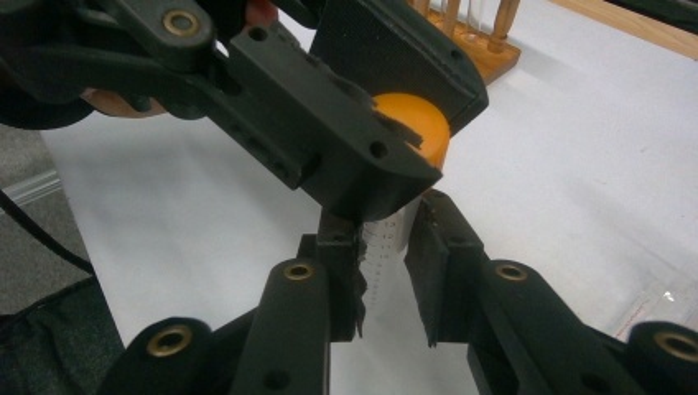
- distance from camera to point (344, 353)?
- 18.3 cm, roughly.
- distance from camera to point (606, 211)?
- 23.3 cm, roughly.
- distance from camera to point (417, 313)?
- 19.5 cm, roughly.
